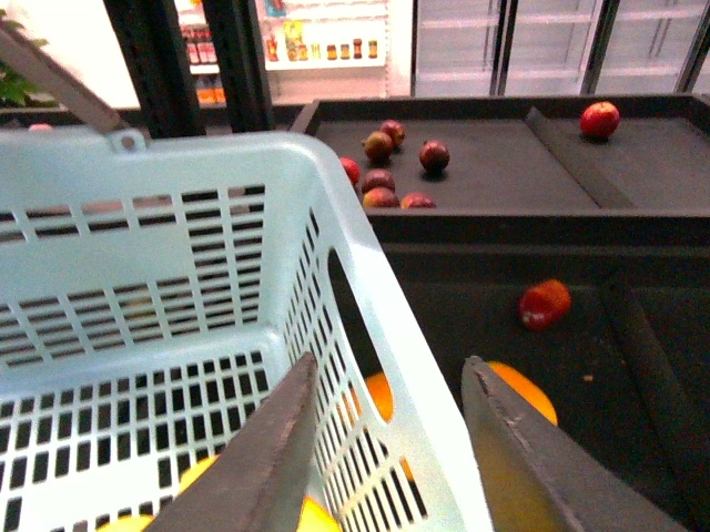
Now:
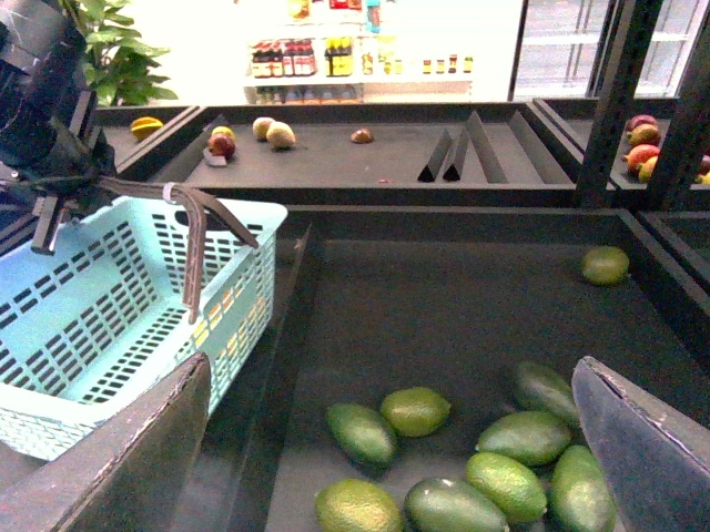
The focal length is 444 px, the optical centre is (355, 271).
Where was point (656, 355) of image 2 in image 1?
out of view
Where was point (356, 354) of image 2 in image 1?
hidden
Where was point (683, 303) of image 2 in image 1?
out of view
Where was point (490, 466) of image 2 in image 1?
out of view
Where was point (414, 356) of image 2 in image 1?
hidden
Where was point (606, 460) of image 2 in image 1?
on the gripper
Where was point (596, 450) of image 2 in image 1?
on the gripper
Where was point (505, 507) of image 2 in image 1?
out of view
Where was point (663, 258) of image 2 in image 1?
out of view
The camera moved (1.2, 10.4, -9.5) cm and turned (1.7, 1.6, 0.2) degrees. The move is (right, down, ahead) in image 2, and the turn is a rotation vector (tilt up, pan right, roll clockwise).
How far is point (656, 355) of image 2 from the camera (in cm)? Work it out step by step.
Match in image 1: out of view, so can't triangulate
Depth by eye ~ 64.2 cm
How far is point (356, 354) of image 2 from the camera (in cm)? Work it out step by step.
Match in image 1: hidden, so can't triangulate
Depth by eye ~ 66.3 cm
